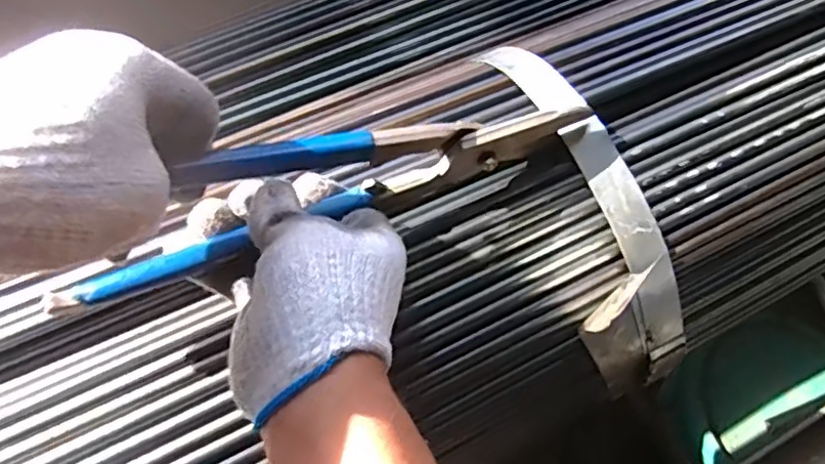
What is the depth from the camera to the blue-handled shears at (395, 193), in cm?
37.5
